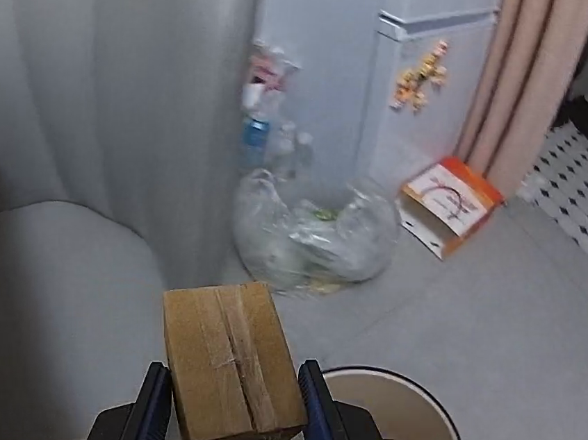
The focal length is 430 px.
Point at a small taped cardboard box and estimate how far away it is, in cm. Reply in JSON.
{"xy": [237, 396], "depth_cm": 10.4}
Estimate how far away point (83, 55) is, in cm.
42.2
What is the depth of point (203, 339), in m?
0.11
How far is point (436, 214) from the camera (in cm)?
99.2
